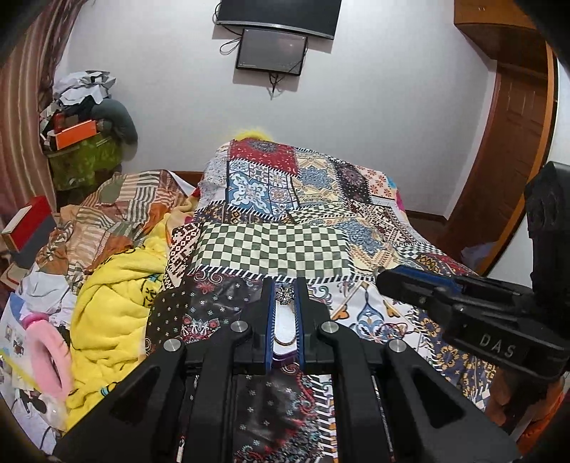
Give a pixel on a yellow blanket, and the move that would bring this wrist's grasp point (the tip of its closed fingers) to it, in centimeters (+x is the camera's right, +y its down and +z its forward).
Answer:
(110,302), offset (-28.7, 8.6, 12.8)

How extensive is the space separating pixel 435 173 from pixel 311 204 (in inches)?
69.79

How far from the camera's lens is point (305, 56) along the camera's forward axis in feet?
3.486

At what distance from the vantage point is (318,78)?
116.1 centimetres

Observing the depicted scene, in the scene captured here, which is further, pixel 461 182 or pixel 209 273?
pixel 461 182

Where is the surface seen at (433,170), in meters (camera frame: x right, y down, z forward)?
(1.381, -0.550, 1.664)

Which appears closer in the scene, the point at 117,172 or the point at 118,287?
the point at 118,287

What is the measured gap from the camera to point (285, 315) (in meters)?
0.250

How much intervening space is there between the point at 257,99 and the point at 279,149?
71.7 centimetres

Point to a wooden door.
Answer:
[505, 153]

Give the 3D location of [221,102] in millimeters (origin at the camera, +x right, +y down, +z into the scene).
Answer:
(-410, -814, 1187)

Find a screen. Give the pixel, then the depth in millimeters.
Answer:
[271,53], 979 millimeters

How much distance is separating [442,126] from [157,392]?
7.113 ft

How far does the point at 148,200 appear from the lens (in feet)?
2.452

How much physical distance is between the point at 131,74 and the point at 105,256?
131.7 centimetres

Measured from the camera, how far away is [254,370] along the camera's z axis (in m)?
0.066

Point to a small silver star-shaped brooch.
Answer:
[285,296]

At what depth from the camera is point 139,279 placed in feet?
1.063

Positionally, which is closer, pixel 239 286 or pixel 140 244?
pixel 239 286

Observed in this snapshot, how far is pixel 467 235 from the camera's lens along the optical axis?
5.208 feet

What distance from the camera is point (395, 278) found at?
0.421ft

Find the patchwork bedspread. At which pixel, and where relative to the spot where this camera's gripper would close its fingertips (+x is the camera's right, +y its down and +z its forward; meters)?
[271,249], offset (-0.024, -0.002, 0.226)
